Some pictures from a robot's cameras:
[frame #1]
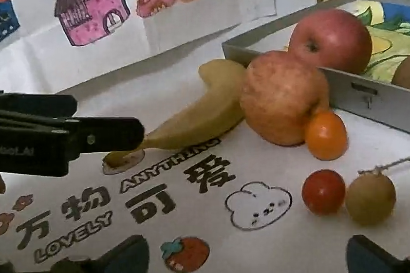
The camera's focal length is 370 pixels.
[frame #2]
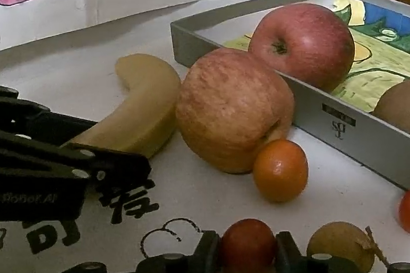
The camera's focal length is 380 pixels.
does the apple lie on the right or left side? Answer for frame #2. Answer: right
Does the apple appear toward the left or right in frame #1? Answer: right
